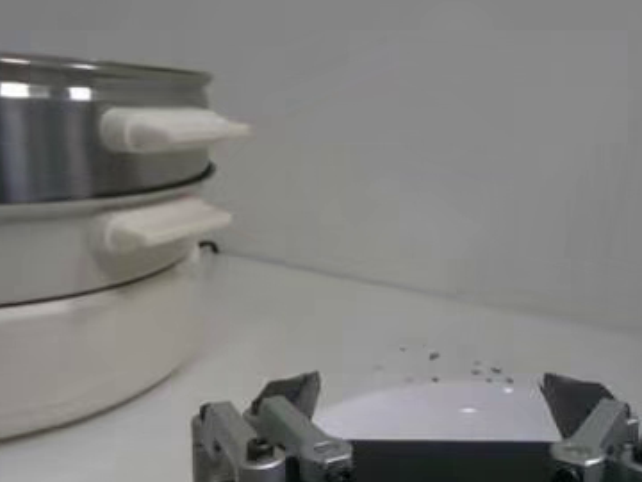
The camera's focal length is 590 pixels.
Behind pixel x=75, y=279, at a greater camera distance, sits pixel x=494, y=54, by 220 mm.
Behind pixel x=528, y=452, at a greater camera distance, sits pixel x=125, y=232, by 193 mm.
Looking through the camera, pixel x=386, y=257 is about 674 mm away.
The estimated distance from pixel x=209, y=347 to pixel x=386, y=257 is 246 mm.
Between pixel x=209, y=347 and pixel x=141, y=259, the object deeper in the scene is pixel x=209, y=347.
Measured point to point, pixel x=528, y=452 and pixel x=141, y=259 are 290 mm apart.
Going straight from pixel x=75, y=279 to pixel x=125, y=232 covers 42 mm.
